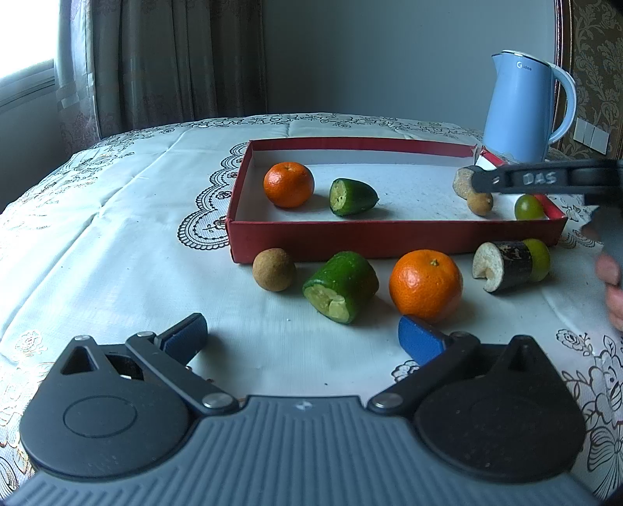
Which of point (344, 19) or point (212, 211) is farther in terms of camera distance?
point (344, 19)

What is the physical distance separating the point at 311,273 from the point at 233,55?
1191 mm

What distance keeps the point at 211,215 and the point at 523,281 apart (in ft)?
0.86

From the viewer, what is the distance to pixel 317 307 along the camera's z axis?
6.24 inches

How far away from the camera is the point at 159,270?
7.46 inches

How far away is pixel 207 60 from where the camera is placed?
818 mm

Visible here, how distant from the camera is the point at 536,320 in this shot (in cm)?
14.8

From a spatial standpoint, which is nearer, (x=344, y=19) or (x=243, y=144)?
(x=243, y=144)

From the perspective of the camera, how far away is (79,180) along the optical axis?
0.35 m

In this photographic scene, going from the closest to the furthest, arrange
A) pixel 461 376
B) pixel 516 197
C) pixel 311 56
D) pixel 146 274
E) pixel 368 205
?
pixel 461 376 < pixel 146 274 < pixel 368 205 < pixel 516 197 < pixel 311 56

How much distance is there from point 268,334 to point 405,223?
4.27 inches

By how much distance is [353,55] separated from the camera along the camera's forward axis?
3.343 feet

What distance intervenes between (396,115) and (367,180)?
39.65 inches

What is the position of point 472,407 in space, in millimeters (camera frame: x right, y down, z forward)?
(38, 37, 51)

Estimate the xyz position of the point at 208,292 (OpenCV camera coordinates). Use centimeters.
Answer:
(-6.0, 2.8, 17.5)

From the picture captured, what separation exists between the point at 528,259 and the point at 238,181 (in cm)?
23.6

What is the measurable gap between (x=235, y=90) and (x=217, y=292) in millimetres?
1179

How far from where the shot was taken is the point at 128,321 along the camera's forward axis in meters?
0.15

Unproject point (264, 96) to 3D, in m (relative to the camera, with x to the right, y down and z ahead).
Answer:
(-0.189, -0.715, 1.234)

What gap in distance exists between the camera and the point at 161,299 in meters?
0.17

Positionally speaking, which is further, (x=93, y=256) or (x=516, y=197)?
(x=516, y=197)

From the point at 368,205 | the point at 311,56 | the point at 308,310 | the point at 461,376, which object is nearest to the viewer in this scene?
the point at 461,376

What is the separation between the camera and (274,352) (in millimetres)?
141
